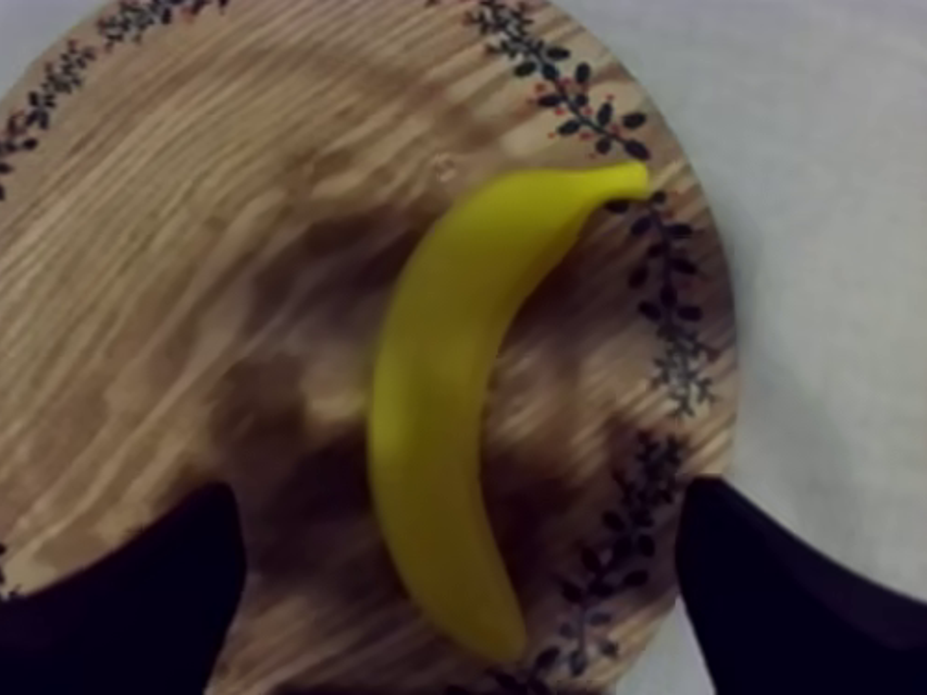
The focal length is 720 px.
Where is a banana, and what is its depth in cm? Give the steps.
Position in the image: (441, 416)
Endpoints: (420, 606), (540, 169)
Span in the image = sqrt((540 - 420)^2 + (606 - 169)^2) = 453 px
Physical span: about 12.5 cm
Distance = focal length * physical span / span in the image = 720 * 12.5 / 453 = 19.9 cm
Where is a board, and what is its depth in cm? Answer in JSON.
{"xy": [143, 278], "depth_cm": 22.1}
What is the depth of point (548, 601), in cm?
20.1
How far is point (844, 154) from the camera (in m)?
0.22
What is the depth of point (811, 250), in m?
0.22
